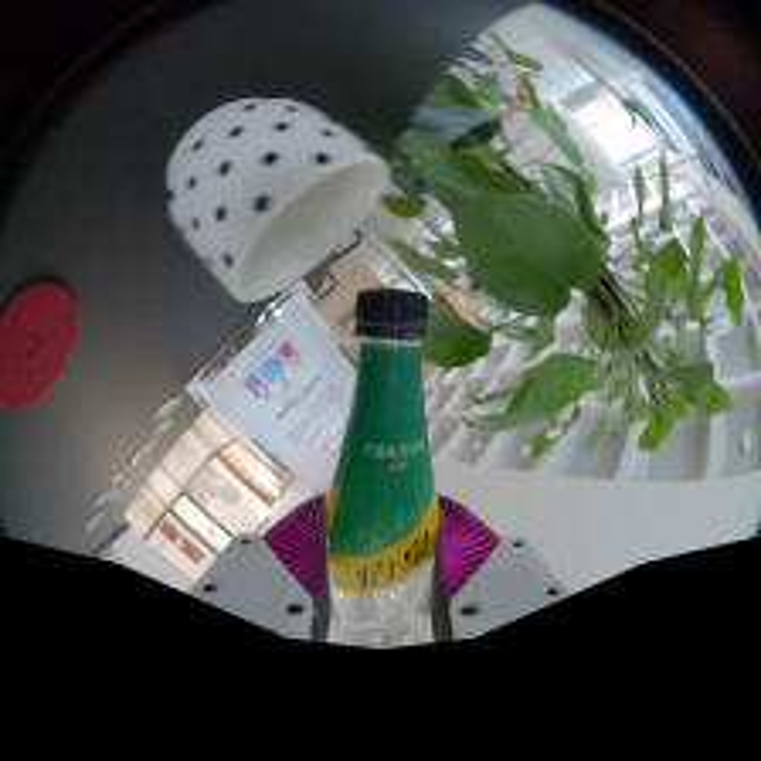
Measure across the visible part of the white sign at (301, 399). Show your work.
Actual size ≈ 19.8 cm
Edge pixels: (262, 442), (342, 355)
Apparent size = sqrt((342 - 262)^2 + (442 - 355)^2) = 118 px
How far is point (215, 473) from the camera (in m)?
6.198
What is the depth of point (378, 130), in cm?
19.0
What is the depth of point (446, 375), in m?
7.715
